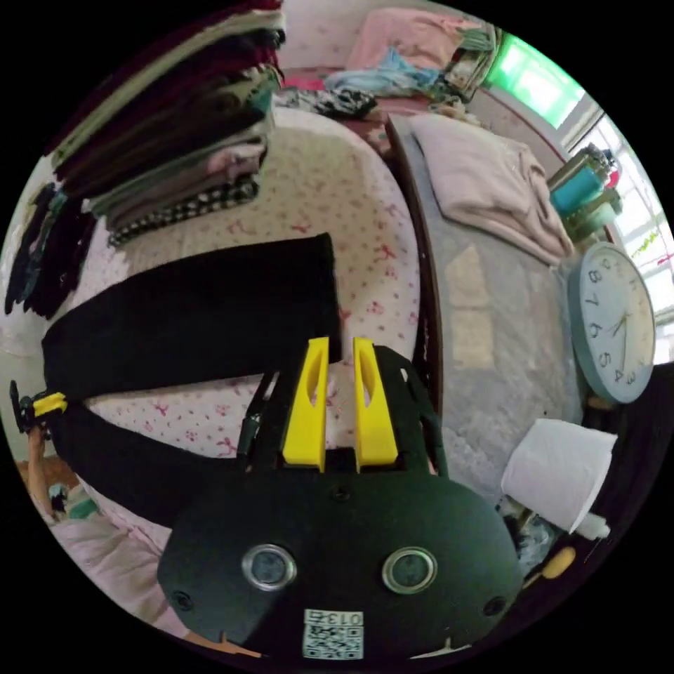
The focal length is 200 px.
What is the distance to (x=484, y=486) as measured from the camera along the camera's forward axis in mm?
181

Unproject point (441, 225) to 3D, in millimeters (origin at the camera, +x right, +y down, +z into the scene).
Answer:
(141, -158, 218)

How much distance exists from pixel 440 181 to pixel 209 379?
0.41m

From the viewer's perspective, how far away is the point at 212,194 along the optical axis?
0.22 metres

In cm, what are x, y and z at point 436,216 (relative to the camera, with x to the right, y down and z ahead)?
(13.6, -17.4, 22.0)

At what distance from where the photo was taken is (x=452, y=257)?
213mm

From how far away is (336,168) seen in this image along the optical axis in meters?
0.26

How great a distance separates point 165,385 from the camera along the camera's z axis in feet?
0.67

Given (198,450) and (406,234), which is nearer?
(198,450)

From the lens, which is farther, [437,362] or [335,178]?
[335,178]

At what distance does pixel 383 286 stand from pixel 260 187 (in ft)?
0.86

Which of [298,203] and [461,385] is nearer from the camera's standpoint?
[461,385]

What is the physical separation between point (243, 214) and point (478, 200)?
0.34 m

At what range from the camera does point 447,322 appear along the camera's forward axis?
0.20 m

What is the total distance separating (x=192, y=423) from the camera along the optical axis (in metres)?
0.21

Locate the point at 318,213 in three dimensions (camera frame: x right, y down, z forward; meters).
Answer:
(-0.028, -0.186, 0.249)

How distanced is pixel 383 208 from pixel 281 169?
0.645 feet

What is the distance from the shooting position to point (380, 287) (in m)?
0.24

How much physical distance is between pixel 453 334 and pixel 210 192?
1.309 feet

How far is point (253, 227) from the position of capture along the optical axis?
24.2 centimetres

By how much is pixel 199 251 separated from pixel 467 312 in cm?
37.7
